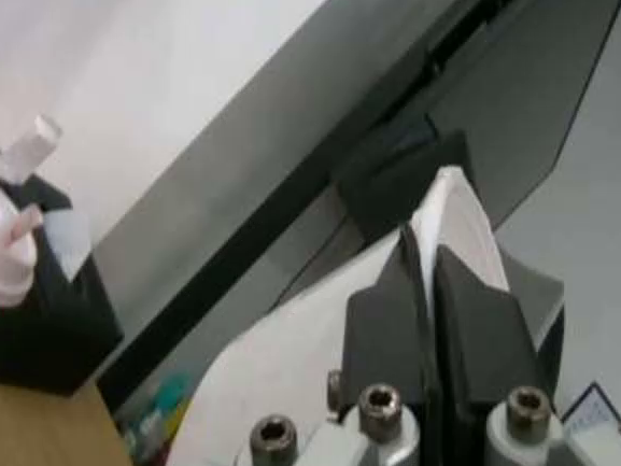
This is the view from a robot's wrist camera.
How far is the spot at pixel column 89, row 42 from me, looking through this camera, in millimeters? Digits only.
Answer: 898
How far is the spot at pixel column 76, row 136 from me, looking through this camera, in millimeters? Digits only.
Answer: 871
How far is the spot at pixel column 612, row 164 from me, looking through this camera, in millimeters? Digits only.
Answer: 2377
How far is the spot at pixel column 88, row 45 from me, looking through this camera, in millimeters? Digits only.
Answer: 898
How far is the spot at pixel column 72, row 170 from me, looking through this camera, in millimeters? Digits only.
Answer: 862
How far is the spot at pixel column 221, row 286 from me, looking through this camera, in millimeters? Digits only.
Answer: 914
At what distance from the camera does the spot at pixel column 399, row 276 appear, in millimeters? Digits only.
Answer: 125
